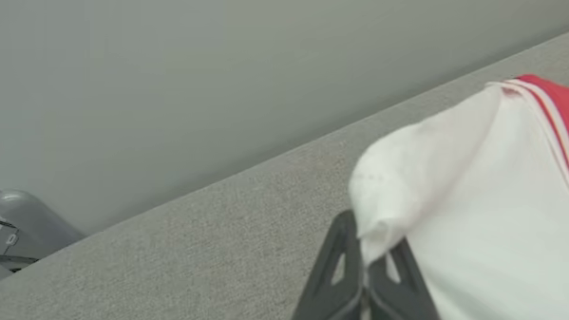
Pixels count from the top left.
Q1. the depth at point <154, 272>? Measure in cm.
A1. Approximately 28.2 centimeters.

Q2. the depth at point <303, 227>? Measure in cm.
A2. Approximately 26.9 centimeters.

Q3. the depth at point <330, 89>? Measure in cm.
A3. Approximately 53.8 centimeters.

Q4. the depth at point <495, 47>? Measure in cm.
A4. Approximately 53.9 centimeters.

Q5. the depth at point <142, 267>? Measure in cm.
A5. Approximately 28.9 centimeters.

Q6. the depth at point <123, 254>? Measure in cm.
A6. Approximately 30.5 centimeters.

